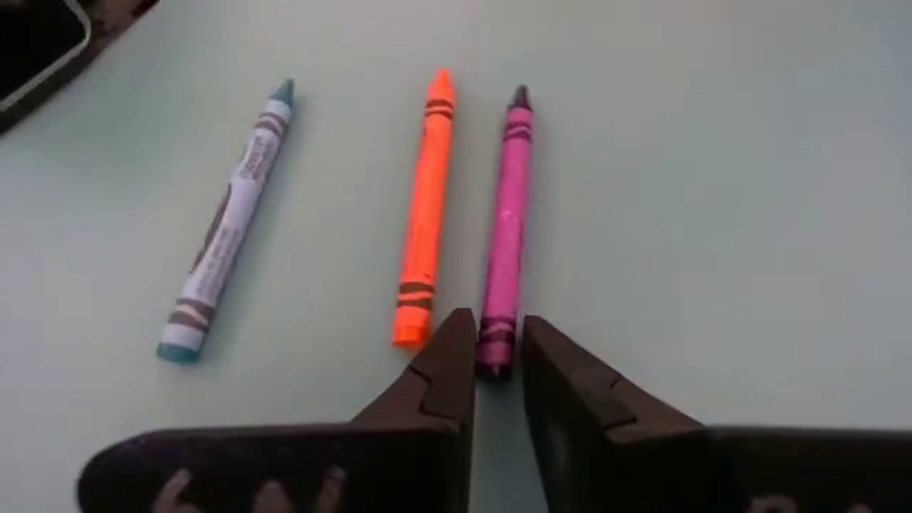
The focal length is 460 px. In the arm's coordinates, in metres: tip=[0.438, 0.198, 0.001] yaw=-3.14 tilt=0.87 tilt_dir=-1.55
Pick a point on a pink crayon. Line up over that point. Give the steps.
Pink crayon: at (506, 214)
Spot straight below the gripper: (506, 336)
Offset right in the image: about 0.000 m
Offset up in the image: about 0.027 m
Image right, in the arm's axes = (cos(yaw), sin(yaw)) = (cos(-3.14), sin(-3.14)) = (-1.000, -0.002)
Image up, in the arm's axes = (-sin(yaw), cos(yaw)) = (0.002, -1.000)
Move = offset right * image right + offset up * image up = 0.000 * (-1.000, -0.002) + 0.027 * (0.002, -1.000) = (0.000, -0.027) m
New position = tip + move = (0.438, 0.198) + (0.000, -0.027) = (0.438, 0.171) m
Distance to move = sqrt(0.000^2 + (-0.027)^2) = 0.027 m
Lined up before the move (within 0.02 m)? 0.027 >= 0.02, so no
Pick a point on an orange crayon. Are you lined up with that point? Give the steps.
Orange crayon: at (423, 214)
Spot straight below the gripper: (506, 336)
Offset right in the image: about -0.020 m
Offset up in the image: about 0.027 m
Image right, in the arm's axes = (cos(yaw), sin(yaw)) = (cos(-3.14), sin(-3.14)) = (-1.000, -0.002)
Image up, in the arm's axes = (-sin(yaw), cos(yaw)) = (0.002, -1.000)
Move = offset right * image right + offset up * image up = -0.020 * (-1.000, -0.002) + 0.027 * (0.002, -1.000) = (0.020, -0.027) m
New position = tip + move = (0.438, 0.198) + (0.020, -0.027) = (0.458, 0.171) m
Distance to move = sqrt(0.020^2 + (-0.027)^2) = 0.034 m
Lined up (within 0.02 m)? 0.034 >= 0.02, so no
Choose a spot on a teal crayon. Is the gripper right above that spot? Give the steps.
Teal crayon: at (230, 230)
Spot straight below the gripper: (506, 336)
Offset right in the image: about -0.067 m
Offset up in the image: about 0.024 m
Image right, in the arm's axes = (cos(yaw), sin(yaw)) = (cos(-3.14), sin(-3.14)) = (-1.000, -0.002)
Image up, in the arm's axes = (-sin(yaw), cos(yaw)) = (0.002, -1.000)
Move = offset right * image right + offset up * image up = -0.067 * (-1.000, -0.002) + 0.024 * (0.002, -1.000) = (0.067, -0.024) m
New position = tip + move = (0.438, 0.198) + (0.067, -0.024) = (0.505, 0.174) m
Distance to move = sqrt(0.067^2 + (-0.024)^2) = 0.071 m
Lined up (within 0.02 m)? 0.071 >= 0.02, so no
